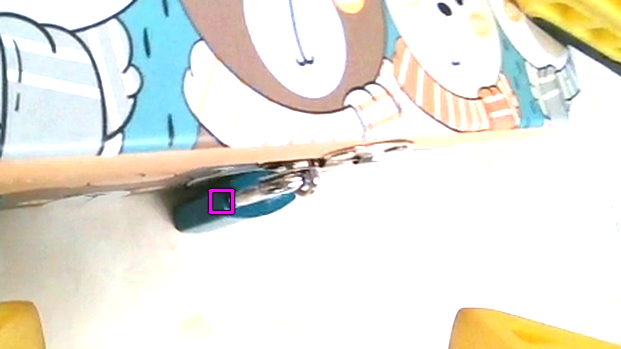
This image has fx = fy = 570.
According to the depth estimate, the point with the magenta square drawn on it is 0.13 metres from the camera.
